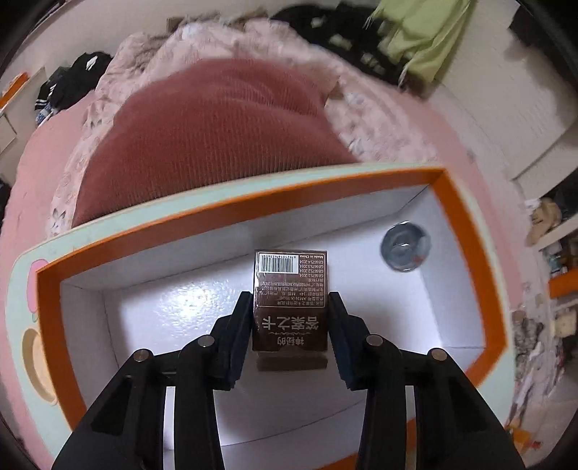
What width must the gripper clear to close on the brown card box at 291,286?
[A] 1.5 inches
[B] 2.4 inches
A

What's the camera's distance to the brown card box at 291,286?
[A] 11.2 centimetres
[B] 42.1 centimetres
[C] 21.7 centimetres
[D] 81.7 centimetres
A

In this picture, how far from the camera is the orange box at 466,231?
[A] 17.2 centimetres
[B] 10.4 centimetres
B

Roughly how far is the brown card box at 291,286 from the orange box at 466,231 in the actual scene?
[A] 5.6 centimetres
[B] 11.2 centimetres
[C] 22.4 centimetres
B

